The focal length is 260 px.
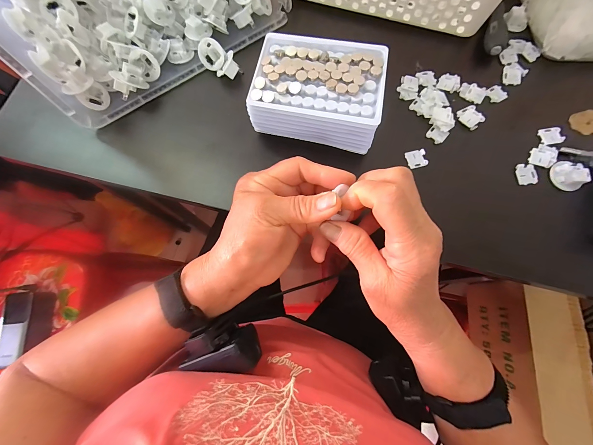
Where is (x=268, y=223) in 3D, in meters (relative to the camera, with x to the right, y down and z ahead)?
(-0.021, 0.000, 0.196)

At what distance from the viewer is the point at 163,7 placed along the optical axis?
0.990 ft

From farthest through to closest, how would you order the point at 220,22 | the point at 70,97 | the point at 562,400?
the point at 562,400
the point at 220,22
the point at 70,97

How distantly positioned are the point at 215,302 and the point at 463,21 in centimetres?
42.4

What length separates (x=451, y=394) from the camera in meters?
0.21

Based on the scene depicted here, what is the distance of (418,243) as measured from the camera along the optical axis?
6.62 inches

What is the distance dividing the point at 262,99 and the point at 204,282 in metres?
0.18

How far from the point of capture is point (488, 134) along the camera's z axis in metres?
0.30

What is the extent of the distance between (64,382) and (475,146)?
0.46 m

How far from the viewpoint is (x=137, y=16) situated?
29.8cm

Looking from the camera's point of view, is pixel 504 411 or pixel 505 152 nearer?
pixel 504 411

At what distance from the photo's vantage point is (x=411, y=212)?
0.575 ft

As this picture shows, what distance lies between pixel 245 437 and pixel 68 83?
0.37m

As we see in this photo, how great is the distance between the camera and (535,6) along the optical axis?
0.33m

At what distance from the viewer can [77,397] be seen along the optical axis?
20.3cm

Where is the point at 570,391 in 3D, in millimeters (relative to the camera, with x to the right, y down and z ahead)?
(392, 241, 371)

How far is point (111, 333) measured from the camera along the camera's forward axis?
23.1 centimetres

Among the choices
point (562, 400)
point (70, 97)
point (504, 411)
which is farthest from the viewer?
point (562, 400)

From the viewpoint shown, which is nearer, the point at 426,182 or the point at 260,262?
the point at 260,262

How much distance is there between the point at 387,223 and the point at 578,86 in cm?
36.1

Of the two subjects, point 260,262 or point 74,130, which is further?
point 74,130

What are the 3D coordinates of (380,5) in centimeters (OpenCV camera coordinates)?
(10.7, -27.5, 32.8)

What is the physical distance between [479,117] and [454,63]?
0.10 m
